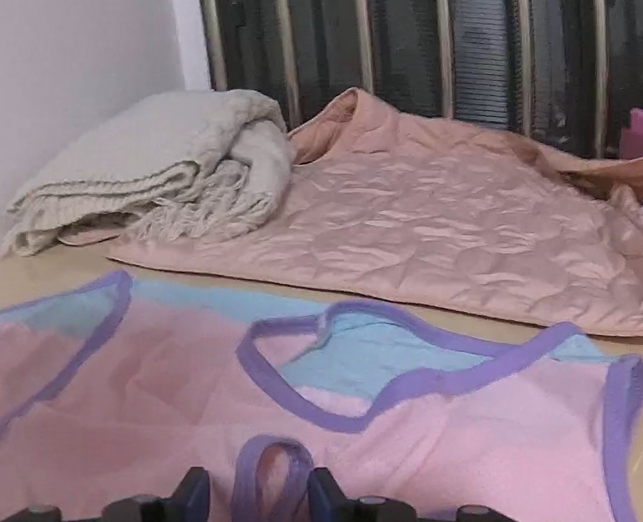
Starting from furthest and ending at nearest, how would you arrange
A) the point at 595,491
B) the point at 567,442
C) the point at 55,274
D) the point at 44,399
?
the point at 55,274, the point at 44,399, the point at 567,442, the point at 595,491

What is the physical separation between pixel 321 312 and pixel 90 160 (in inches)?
14.01

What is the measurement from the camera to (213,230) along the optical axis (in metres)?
0.417

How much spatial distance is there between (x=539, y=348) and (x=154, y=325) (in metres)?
0.239

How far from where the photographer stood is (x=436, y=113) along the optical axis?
0.803m

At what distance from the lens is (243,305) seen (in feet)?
1.014

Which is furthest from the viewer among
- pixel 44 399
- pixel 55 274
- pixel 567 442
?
pixel 55 274

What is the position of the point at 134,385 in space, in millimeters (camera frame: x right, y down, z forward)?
(-102, 66, 238)

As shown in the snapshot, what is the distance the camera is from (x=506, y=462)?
0.174m

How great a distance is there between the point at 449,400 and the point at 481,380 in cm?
2.6

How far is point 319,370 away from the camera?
0.235 metres

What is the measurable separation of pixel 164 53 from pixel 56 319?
72.4cm

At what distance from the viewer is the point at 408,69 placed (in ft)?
2.600

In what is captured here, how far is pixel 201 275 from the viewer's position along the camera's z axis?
1.217ft

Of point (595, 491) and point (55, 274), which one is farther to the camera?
point (55, 274)

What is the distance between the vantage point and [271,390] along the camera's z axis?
0.729 ft

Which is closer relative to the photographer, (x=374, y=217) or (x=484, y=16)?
(x=374, y=217)

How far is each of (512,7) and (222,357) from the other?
865mm

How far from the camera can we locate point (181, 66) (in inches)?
36.27

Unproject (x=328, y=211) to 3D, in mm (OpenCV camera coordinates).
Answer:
(7, -50, 472)

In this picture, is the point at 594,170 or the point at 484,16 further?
the point at 484,16

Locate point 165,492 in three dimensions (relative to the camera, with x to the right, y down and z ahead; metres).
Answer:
(-0.059, 0.088, 0.159)

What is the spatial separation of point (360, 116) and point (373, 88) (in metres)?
0.076
